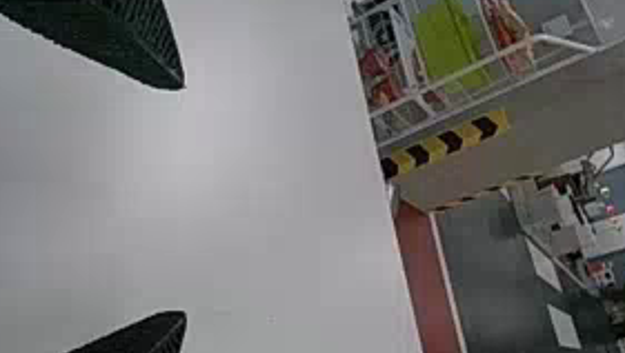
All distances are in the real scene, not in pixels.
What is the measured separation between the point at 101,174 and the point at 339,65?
0.441 meters

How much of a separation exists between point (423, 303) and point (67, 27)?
2851 millimetres

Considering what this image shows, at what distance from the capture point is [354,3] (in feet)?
10.401

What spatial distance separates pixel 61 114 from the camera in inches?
11.70

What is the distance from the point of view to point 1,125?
0.266 m

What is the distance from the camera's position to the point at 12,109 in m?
0.275

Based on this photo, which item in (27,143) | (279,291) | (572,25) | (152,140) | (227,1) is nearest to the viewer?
(27,143)

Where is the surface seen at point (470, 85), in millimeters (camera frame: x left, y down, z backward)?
(-631, -364, -1879)

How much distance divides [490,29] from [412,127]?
499 millimetres

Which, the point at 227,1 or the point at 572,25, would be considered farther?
the point at 572,25

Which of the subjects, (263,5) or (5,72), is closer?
(5,72)

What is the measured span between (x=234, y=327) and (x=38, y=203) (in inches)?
5.70

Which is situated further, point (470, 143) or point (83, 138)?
point (470, 143)

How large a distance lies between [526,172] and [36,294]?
2.958 m

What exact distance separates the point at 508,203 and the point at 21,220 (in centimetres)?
653.4

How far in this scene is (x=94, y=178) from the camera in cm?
29.8

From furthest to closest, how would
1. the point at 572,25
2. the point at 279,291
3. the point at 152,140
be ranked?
the point at 572,25 > the point at 279,291 > the point at 152,140

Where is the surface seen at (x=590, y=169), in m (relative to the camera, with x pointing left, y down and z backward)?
(-5.408, -0.140, -8.807)

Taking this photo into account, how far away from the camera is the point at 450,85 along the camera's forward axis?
6.076 feet

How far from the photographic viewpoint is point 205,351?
0.310m

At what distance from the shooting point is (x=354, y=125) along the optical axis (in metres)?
0.649

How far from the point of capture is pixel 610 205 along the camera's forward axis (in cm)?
923.2

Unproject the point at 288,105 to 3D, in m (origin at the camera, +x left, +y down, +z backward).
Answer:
(0.024, -0.075, -0.521)
